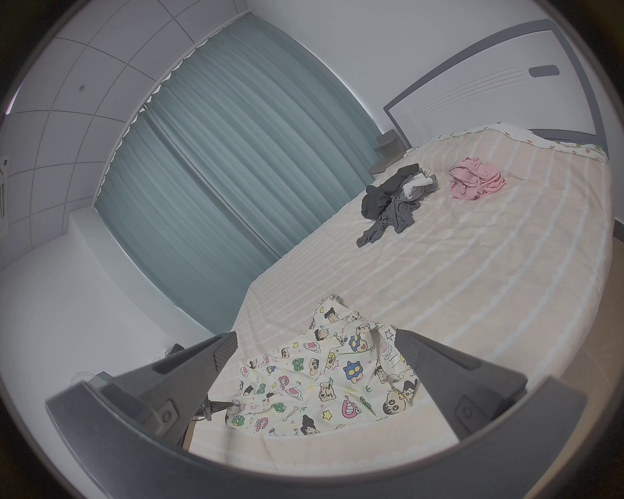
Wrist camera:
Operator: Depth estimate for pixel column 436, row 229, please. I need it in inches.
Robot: 17.9 inches
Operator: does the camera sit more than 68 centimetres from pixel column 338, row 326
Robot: no
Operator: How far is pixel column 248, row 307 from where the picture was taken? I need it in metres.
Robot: 1.143 metres
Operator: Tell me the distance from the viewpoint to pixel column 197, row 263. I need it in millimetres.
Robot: 1806 millimetres
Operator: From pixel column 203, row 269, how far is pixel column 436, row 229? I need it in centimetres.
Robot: 223.4 centimetres
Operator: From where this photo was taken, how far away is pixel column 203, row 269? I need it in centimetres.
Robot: 184.5 centimetres
